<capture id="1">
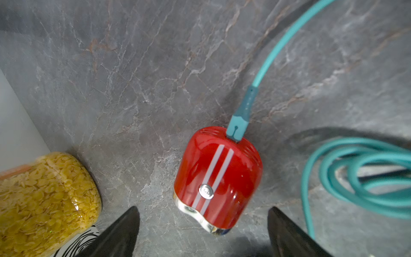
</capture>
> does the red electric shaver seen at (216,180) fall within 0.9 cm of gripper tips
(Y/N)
N
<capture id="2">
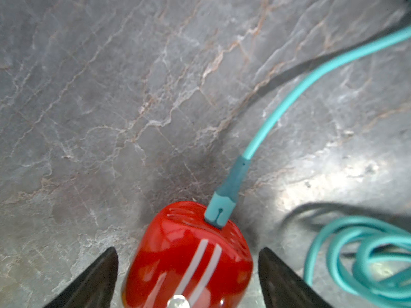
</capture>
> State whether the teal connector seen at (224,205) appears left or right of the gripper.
right
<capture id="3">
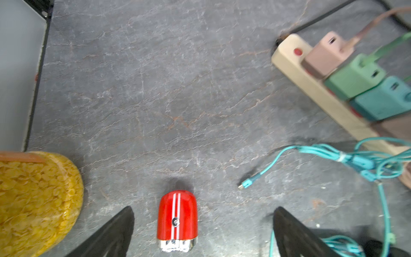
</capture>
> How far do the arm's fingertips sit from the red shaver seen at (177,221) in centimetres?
12.1 cm
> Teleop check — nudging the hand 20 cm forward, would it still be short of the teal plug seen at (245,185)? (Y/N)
N
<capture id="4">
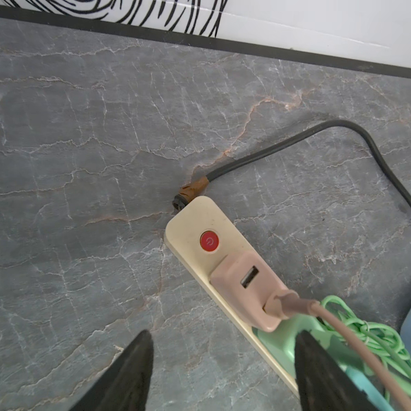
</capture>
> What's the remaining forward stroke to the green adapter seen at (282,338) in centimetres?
2.0 cm
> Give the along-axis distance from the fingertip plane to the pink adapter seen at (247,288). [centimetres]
3.2 cm
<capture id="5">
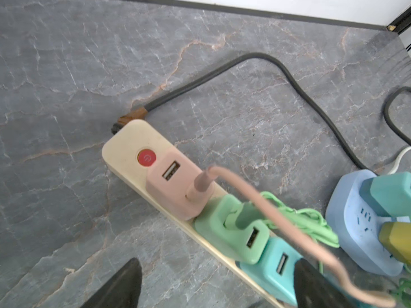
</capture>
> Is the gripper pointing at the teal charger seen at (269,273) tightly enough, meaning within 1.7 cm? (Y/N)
N
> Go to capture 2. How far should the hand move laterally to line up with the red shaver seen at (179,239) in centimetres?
0.4 cm left
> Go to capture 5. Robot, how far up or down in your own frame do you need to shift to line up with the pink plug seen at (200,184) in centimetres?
2.6 cm up
